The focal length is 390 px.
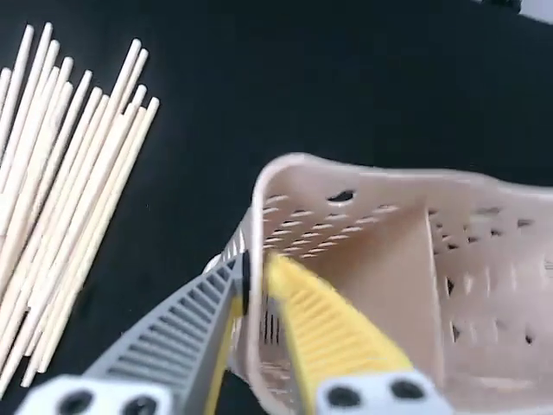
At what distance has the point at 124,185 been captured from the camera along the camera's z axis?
0.274m

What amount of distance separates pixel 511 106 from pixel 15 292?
15.91 inches

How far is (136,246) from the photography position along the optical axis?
0.878 feet

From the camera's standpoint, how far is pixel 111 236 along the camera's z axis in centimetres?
26.6

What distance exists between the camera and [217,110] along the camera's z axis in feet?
0.964

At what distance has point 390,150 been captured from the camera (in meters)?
0.312

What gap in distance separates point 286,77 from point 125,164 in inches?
5.45

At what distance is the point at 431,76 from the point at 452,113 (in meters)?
0.036

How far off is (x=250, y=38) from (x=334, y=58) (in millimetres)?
70

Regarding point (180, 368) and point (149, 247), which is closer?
point (180, 368)

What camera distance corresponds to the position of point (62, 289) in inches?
9.97

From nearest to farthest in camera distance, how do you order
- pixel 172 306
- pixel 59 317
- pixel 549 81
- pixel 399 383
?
pixel 399 383, pixel 172 306, pixel 59 317, pixel 549 81

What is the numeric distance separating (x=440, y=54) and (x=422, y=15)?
3.8 cm

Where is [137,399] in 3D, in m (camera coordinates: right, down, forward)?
(-0.024, 0.036, 0.072)

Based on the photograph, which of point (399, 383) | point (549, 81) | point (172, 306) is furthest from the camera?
point (549, 81)

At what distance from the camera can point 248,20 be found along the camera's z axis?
0.311 meters

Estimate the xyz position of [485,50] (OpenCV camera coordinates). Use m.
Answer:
(0.189, -0.132, 0.343)

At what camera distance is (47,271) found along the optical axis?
25.3 cm

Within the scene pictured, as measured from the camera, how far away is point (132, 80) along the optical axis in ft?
0.937

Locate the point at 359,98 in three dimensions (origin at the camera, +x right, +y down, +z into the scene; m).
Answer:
(0.074, -0.083, 0.315)

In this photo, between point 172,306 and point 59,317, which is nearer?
point 172,306

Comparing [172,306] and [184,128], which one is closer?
[172,306]

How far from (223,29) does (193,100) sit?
6.3cm
